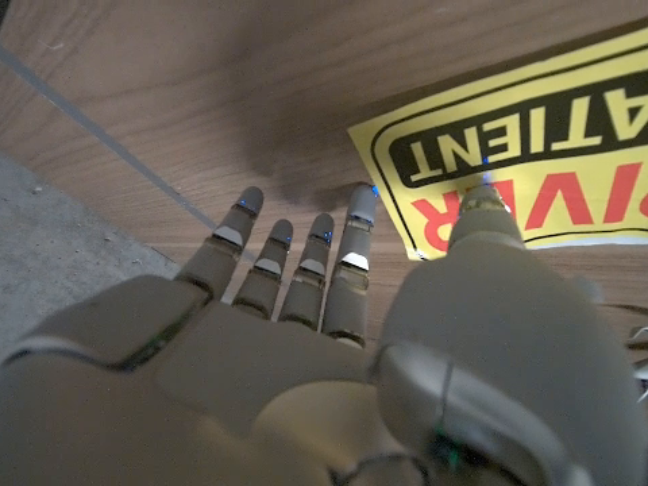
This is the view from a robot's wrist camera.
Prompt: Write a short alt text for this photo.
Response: A grey robotic hand reaches over a wood-grain surface beside a yellow sign with black and red areas of lettering.

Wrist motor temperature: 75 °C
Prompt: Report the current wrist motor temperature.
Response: The wrist motor temperature is 75 °C.

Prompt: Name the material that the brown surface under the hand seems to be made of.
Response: Wood or wood-grain laminate

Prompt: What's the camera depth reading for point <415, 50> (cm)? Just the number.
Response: 11

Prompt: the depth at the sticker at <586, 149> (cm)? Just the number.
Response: 11

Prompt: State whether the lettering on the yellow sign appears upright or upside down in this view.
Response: The lettering appears upside down.

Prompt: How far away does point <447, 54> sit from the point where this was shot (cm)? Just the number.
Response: 11

